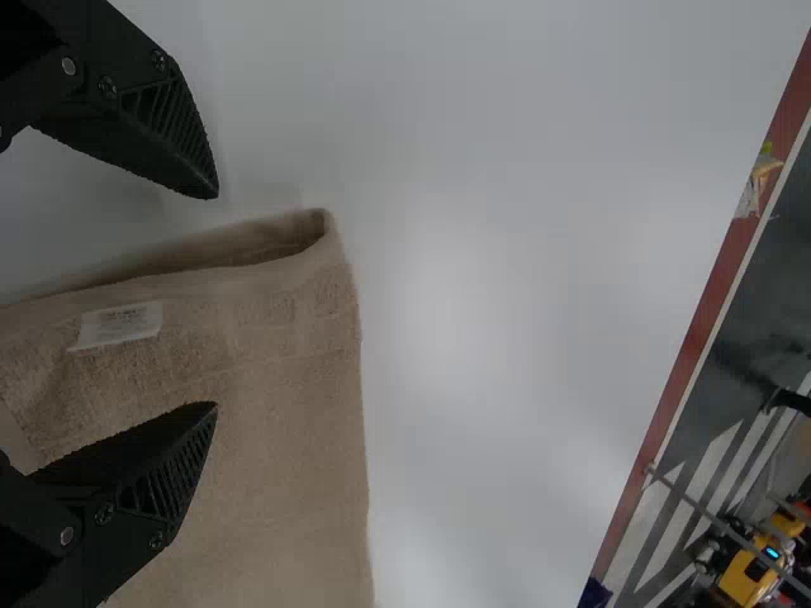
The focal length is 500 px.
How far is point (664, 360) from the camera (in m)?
0.546
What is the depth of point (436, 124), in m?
0.248
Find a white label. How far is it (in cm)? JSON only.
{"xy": [118, 326], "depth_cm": 18.0}
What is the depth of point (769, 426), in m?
5.008
